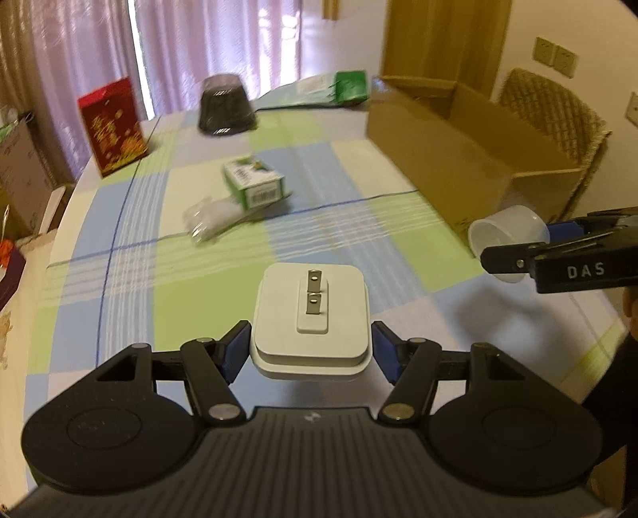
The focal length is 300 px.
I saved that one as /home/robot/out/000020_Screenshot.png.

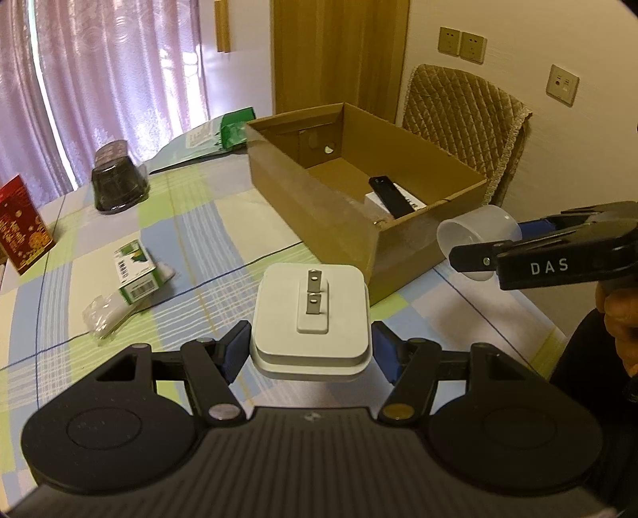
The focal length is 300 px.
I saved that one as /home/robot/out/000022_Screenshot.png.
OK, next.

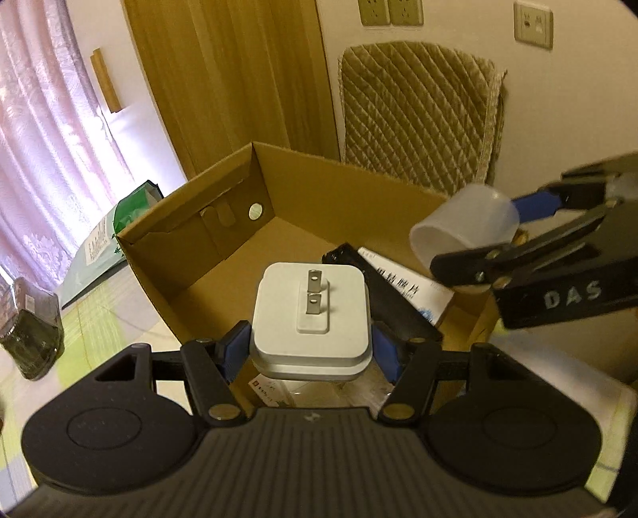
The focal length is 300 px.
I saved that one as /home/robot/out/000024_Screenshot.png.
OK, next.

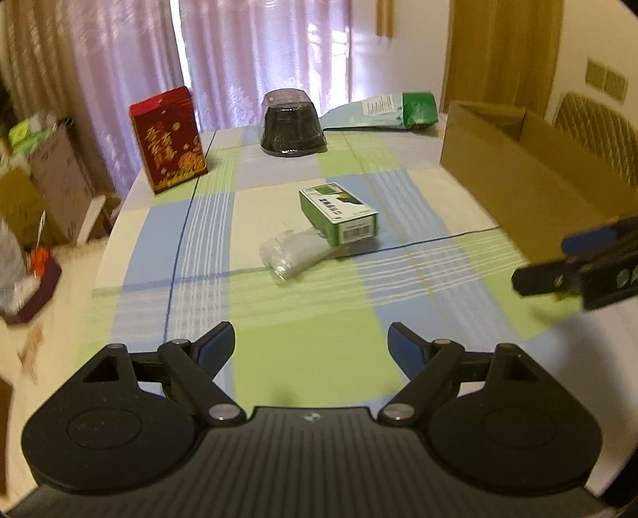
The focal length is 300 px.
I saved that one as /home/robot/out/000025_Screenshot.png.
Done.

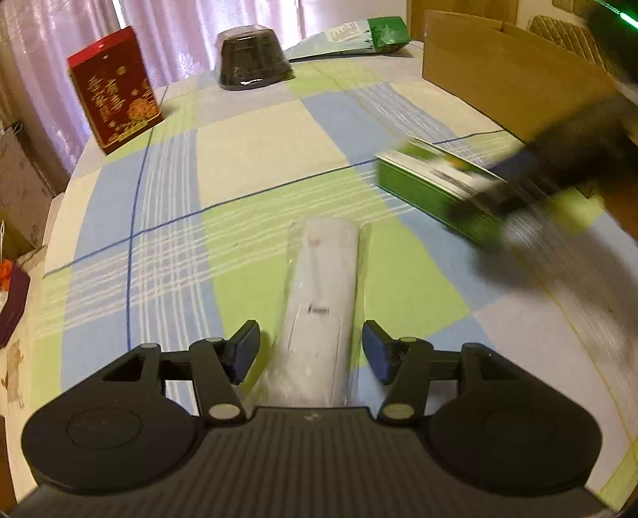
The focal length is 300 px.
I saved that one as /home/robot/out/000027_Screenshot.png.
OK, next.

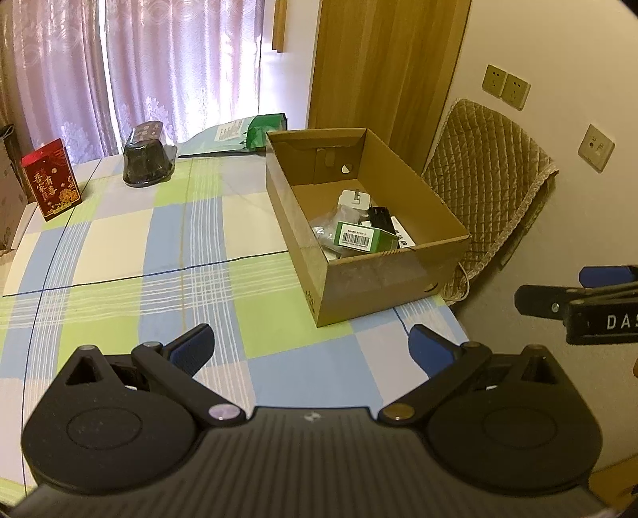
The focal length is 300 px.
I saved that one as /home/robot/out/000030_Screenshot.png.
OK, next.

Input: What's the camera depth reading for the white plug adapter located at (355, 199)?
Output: ~54.4 centimeters
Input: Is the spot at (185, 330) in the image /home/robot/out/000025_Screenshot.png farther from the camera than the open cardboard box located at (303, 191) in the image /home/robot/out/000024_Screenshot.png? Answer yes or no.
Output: no
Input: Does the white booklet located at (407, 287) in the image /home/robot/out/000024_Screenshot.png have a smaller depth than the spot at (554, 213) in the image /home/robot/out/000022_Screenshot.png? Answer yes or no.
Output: yes
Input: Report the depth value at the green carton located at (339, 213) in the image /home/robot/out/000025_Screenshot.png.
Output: ~32.4 centimeters
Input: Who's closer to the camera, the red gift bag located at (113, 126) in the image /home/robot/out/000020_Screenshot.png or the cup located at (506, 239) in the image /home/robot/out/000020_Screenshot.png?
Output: the cup
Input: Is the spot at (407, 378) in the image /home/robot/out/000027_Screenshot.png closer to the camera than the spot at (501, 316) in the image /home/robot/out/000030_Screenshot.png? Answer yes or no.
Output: yes
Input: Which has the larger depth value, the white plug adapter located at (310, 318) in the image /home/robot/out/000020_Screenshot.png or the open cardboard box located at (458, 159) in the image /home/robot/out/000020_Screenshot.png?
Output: the open cardboard box
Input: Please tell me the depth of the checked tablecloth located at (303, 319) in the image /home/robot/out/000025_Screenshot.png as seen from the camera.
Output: ~28.8 centimeters
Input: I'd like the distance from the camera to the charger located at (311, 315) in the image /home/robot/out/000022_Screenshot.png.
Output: ~13.5 centimeters
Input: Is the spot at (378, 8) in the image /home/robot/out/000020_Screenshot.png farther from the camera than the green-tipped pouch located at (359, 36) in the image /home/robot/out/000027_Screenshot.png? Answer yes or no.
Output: yes
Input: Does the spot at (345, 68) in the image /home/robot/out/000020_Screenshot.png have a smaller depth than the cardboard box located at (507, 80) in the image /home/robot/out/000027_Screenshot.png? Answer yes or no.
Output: no
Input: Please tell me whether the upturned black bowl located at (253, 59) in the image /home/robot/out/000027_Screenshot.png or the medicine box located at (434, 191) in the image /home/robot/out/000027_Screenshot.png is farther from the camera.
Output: the upturned black bowl
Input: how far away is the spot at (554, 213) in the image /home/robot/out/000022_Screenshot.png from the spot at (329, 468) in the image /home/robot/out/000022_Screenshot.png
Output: ~90.5 centimeters
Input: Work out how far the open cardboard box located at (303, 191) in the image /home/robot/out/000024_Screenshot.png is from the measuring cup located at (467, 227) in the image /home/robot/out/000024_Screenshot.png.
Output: ~24.4 centimeters
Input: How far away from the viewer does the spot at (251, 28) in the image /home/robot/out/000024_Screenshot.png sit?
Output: ~51.8 centimeters
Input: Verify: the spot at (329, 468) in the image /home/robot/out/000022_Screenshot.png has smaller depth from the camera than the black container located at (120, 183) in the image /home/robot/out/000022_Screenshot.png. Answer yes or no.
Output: yes
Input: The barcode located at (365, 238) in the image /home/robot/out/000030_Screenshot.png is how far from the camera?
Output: ~34.5 centimeters
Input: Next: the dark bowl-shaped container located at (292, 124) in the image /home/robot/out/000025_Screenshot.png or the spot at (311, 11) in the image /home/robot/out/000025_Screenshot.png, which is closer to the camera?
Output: the dark bowl-shaped container located at (292, 124) in the image /home/robot/out/000025_Screenshot.png
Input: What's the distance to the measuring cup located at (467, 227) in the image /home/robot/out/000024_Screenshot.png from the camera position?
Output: ~14.0 centimeters
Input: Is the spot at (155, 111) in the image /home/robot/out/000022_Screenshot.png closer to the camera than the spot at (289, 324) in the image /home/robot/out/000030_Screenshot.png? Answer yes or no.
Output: no
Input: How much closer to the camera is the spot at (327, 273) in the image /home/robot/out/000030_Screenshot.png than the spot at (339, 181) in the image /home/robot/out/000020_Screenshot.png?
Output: 13.2 centimeters
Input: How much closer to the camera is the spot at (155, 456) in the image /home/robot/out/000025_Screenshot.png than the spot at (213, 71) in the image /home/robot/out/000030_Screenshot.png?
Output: 120.7 centimeters
